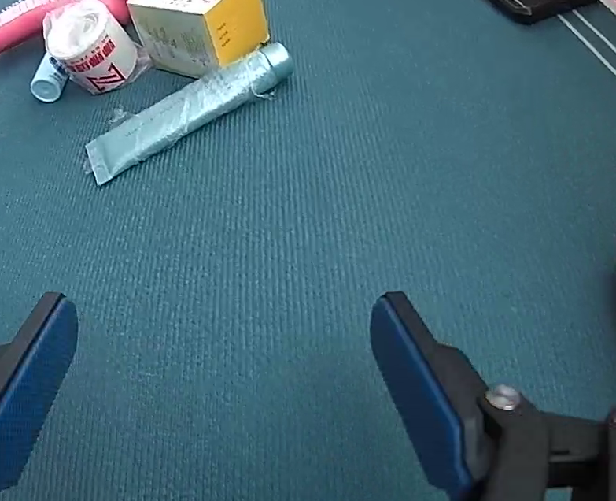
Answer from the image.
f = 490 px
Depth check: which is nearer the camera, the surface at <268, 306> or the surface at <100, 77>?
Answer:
The surface at <268, 306>, I think.
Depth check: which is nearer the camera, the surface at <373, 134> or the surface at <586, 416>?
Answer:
The surface at <586, 416>, I think.
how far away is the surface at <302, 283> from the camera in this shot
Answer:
Somewhere near 16.5 cm.
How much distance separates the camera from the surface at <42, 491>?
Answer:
12.9 cm, roughly.
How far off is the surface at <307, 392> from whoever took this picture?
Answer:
Roughly 14.5 cm from the viewpoint.
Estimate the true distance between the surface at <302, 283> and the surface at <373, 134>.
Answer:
Somewhere around 7.4 cm.
